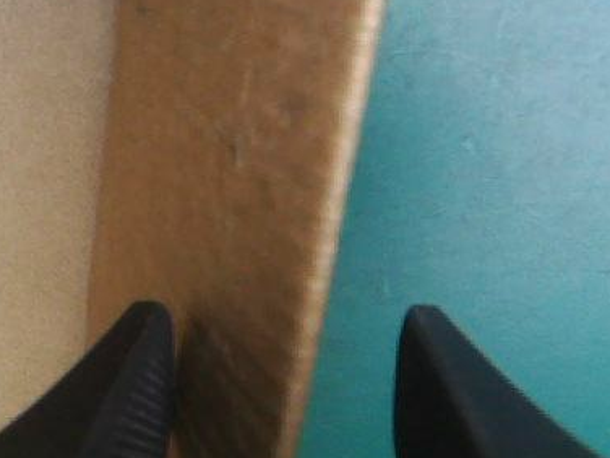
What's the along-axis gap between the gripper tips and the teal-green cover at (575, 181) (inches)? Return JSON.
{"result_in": 3.0}
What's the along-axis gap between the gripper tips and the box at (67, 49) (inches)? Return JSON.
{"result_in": 3.2}
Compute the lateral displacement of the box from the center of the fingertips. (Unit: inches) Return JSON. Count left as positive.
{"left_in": 2.0}
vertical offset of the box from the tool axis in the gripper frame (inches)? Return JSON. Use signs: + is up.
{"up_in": 1.1}
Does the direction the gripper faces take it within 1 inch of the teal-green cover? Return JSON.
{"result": false}
